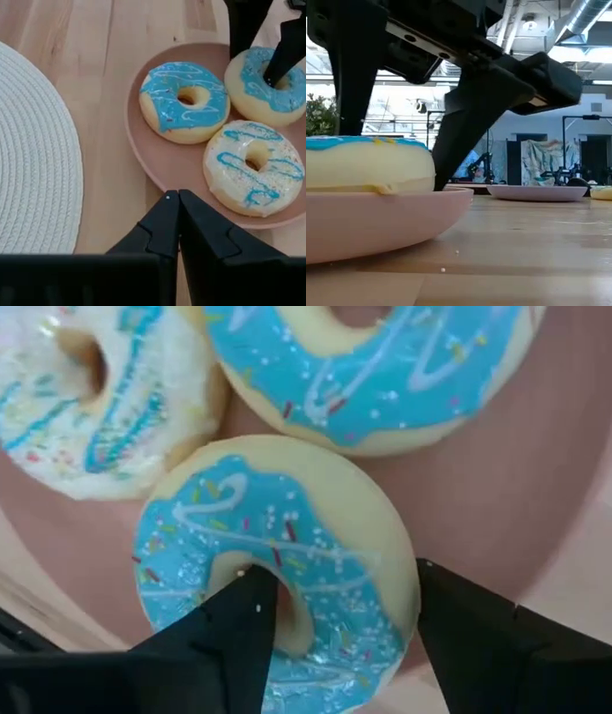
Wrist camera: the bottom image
How much does the wrist need to advance for the fingertips to be even with the pink plate near <584, 437>? [centimeters]
Answer:
Estimated 1.3 centimetres.
how far should the hand go to the side and up or down to be in front of the pink plate near <584, 437>
[centimeters]
Answer:
Correction is 7.1 centimetres right and 3.7 centimetres up.
